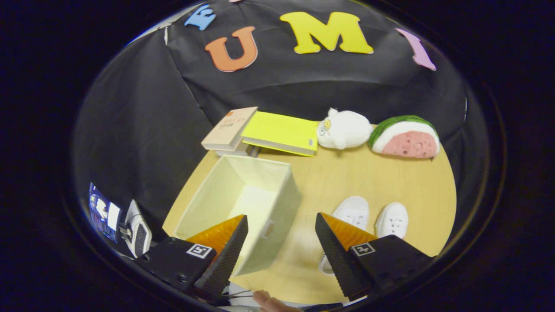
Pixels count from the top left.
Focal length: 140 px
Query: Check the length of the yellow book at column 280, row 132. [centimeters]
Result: 24.6 cm
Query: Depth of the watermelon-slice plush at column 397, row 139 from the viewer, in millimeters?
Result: 324 mm
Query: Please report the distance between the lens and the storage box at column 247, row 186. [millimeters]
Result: 423 mm
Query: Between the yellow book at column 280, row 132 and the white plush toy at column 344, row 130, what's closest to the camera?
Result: The white plush toy
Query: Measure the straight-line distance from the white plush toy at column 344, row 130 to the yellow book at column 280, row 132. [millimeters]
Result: 207 mm
